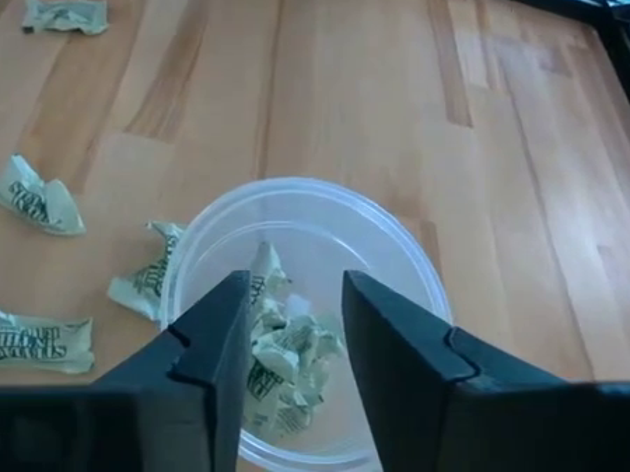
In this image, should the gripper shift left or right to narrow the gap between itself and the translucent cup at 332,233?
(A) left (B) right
(B) right
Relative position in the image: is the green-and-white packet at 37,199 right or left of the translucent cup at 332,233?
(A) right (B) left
(B) left
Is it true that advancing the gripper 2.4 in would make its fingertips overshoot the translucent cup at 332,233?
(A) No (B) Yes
(A) No
